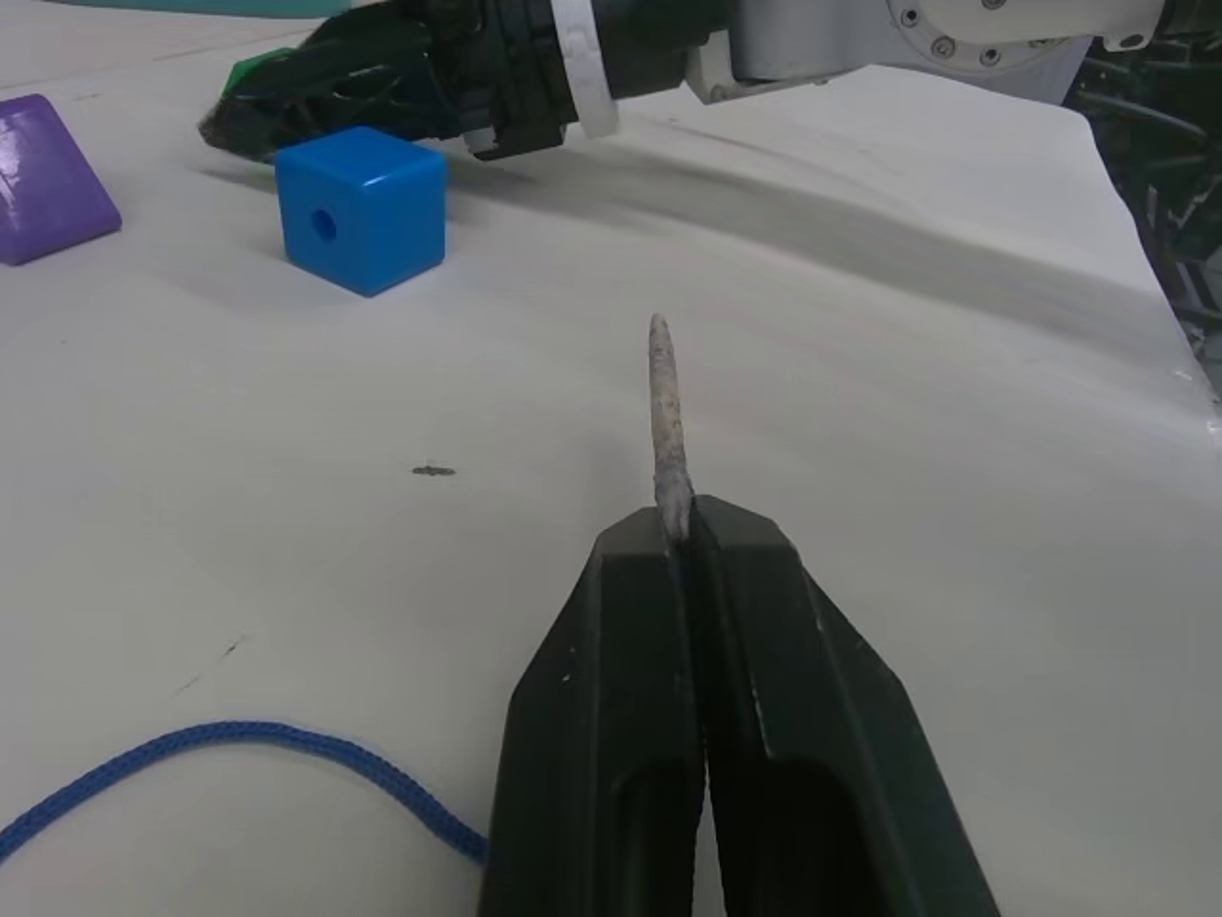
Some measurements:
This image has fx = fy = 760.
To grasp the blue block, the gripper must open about four centimetres.
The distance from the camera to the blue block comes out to seventeen centimetres.
